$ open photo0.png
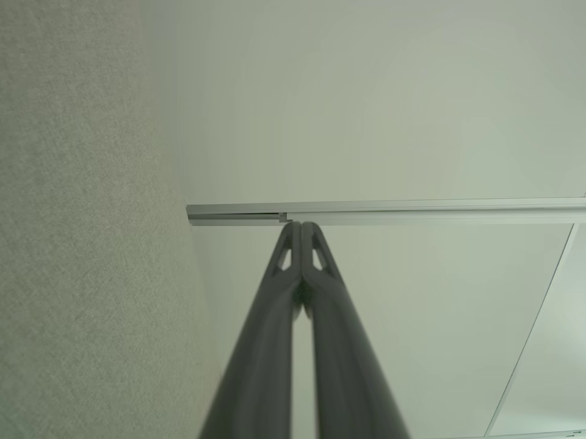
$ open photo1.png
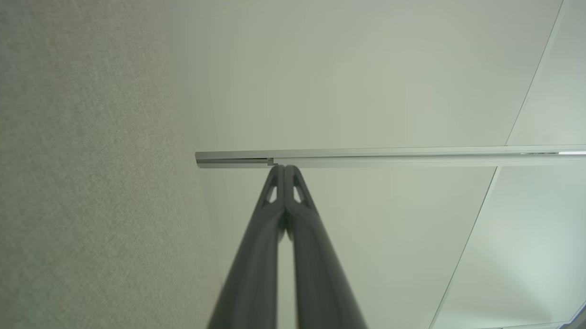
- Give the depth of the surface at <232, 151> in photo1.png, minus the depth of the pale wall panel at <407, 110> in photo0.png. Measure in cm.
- 11.3 cm
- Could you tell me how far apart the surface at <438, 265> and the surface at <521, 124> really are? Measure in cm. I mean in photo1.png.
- 64.4 cm
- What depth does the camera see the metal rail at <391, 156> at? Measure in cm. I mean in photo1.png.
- 77.7 cm
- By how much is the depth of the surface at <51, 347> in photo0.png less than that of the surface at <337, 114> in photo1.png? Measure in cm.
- 51.2 cm
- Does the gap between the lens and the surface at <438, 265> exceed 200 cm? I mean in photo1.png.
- No
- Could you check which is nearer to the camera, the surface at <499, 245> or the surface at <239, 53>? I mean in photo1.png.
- The surface at <239, 53>
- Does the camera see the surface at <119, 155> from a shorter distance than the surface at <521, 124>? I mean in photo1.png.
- Yes
